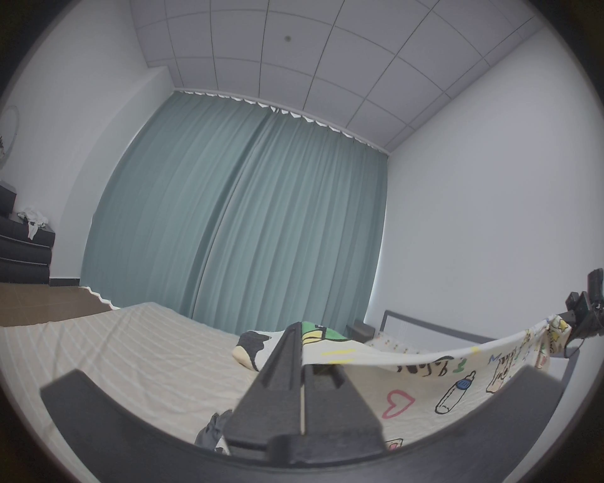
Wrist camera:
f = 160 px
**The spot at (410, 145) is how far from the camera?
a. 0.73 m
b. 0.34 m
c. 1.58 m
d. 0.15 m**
c

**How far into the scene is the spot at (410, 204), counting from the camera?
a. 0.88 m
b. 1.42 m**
b

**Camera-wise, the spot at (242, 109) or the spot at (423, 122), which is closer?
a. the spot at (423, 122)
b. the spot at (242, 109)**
a

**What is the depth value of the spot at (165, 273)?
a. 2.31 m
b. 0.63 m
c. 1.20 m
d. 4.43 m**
c

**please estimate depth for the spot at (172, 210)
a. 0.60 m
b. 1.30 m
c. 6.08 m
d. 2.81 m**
b

